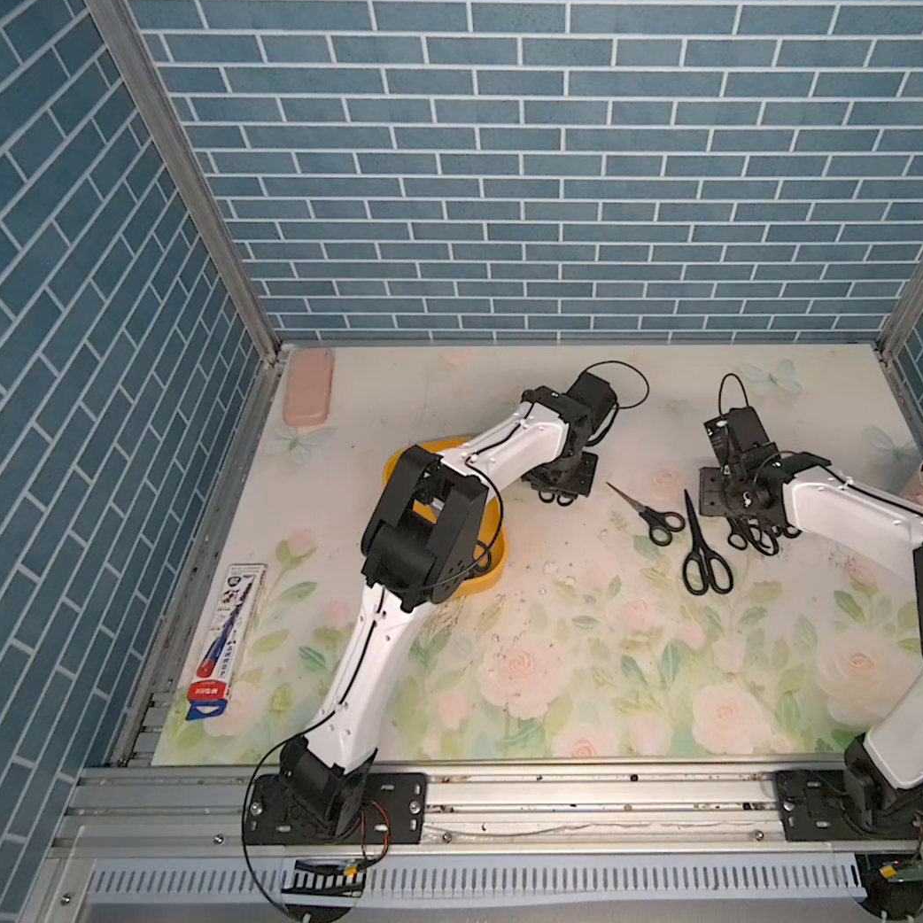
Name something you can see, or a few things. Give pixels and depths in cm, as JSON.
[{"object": "aluminium base rail", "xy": [523, 846], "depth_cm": 73.5}, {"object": "pink pencil case", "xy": [307, 388], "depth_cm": 113.6}]
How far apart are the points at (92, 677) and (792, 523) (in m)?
0.84
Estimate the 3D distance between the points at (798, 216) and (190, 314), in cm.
97.8
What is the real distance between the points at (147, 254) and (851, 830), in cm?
114.5
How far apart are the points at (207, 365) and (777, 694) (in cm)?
98.5
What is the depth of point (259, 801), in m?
0.75
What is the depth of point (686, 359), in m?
1.23
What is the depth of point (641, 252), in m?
1.11
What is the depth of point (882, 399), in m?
1.18
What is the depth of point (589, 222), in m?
1.07
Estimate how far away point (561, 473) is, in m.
0.89
